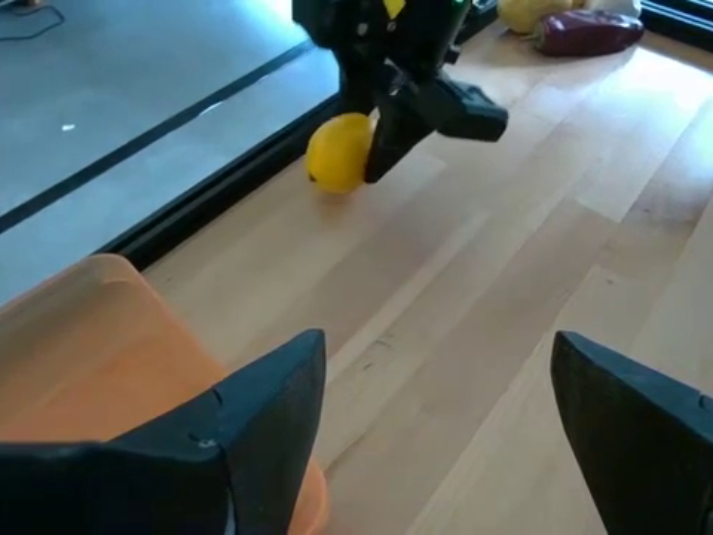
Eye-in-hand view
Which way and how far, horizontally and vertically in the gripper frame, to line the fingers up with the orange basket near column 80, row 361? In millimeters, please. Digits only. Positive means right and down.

(-196, 91)

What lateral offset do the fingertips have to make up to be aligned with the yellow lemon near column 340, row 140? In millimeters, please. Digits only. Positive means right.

-48

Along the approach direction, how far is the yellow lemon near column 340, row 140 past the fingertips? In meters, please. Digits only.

0.253

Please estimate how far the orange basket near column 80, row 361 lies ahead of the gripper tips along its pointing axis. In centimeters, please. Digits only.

15.1

